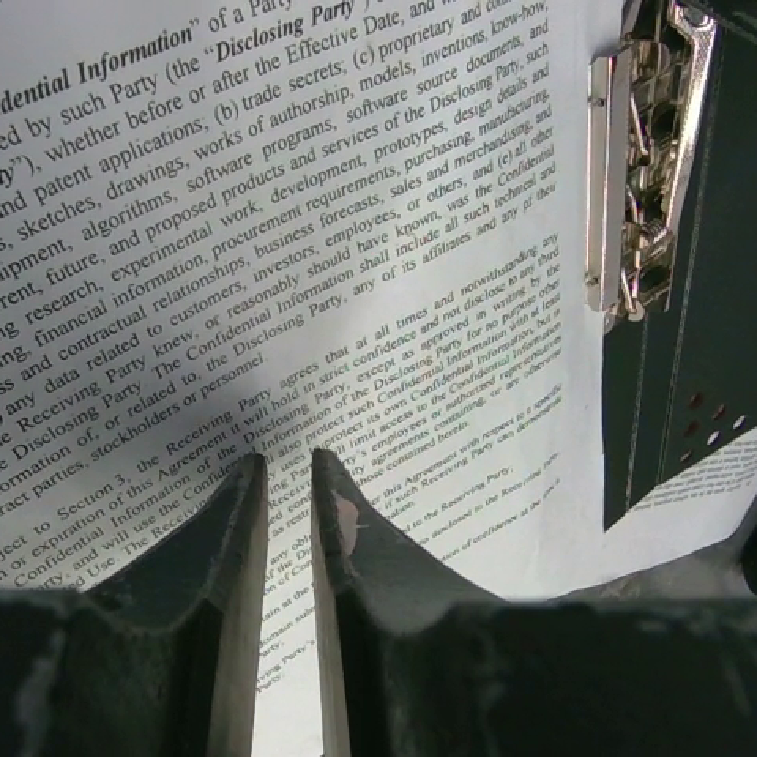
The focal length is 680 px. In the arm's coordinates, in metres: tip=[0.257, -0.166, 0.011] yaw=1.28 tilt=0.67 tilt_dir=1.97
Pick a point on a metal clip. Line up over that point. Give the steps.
Metal clip: at (647, 79)
Spot straight below the gripper: (274, 457)
Error right in the image ≈ 0.099 m
Error up in the image ≈ 0.074 m
Image right, in the arm's axes = (cos(yaw), sin(yaw)) = (cos(1.28), sin(1.28)) = (0.287, 0.958)
Image up, in the arm's axes = (-sin(yaw), cos(yaw)) = (-0.958, 0.287)
Move = error right * image right + error up * image up = 0.099 * (0.287, 0.958) + 0.074 * (-0.958, 0.287) = (-0.042, 0.116) m
Target = tip + move = (0.257, -0.166) + (-0.042, 0.116) = (0.215, -0.050) m
Distance to move = sqrt((-0.042)^2 + 0.116^2) = 0.123 m
Lined up before the move (within 0.02 m)? 0.123 >= 0.02, so no
